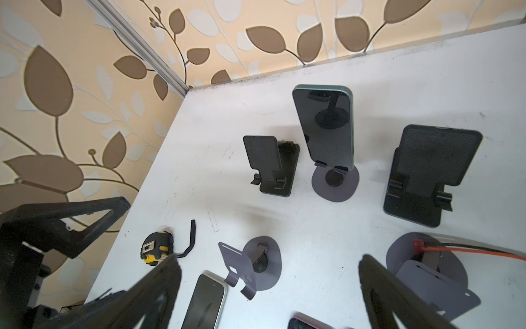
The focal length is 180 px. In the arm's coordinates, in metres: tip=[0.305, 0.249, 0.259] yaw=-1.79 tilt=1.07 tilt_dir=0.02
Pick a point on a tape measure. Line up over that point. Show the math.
Tape measure: at (155, 246)
Where the gripper would land: (330, 275)
Offset right in the picture ≈ -0.370 m
Offset up in the picture ≈ 0.057 m
Picture right, in the arm's axes = (cos(yaw), sin(yaw)) = (cos(-1.79), sin(-1.79)) = (-0.217, -0.976)
Picture up, in the arm's axes = (-sin(yaw), cos(yaw)) = (0.976, -0.217)
Move = offset right × picture right + offset up × picture up = -0.370 × (-0.217, -0.976) + 0.057 × (0.976, -0.217) = (0.136, 0.349) m
New position = tip + move = (0.305, 0.249) + (0.136, 0.349) = (0.441, 0.598) m
Distance to move = √(0.136² + 0.349²) = 0.375 m
Lined up to begin with (within 0.02 m)? 0.375 ≥ 0.02, so no
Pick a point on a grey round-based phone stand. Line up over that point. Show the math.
Grey round-based phone stand: at (335, 182)
Where the gripper would land: (330, 275)
Offset right in the picture ≈ 0.035 m
Offset up in the picture ≈ 0.138 m
Picture right, in the arm's axes = (cos(yaw), sin(yaw)) = (cos(-1.79), sin(-1.79)) = (-0.217, -0.976)
Picture up, in the arm's axes = (-sin(yaw), cos(yaw)) = (0.976, -0.217)
Move = offset right × picture right + offset up × picture up = 0.035 × (-0.217, -0.976) + 0.138 × (0.976, -0.217) = (0.127, -0.064) m
New position = tip + move = (0.305, 0.249) + (0.127, -0.064) = (0.432, 0.185) m
Distance to move = √(0.127² + (-0.064)²) = 0.142 m
Lined up to begin with (within 0.02 m)? 0.142 ≥ 0.02, so no
